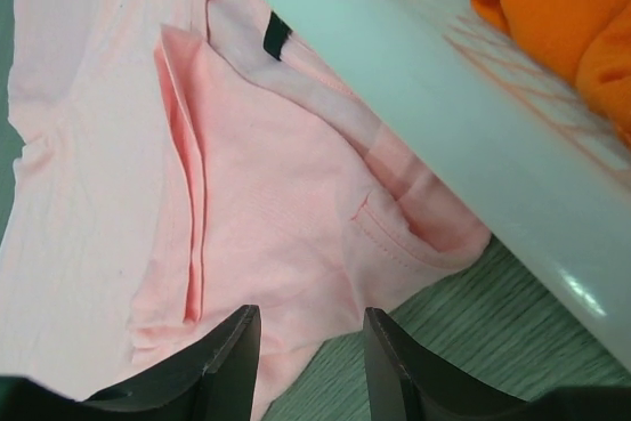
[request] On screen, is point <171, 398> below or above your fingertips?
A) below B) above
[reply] A)
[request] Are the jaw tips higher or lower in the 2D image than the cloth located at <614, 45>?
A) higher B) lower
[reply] B)
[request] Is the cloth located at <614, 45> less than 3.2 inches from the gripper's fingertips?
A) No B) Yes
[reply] A)
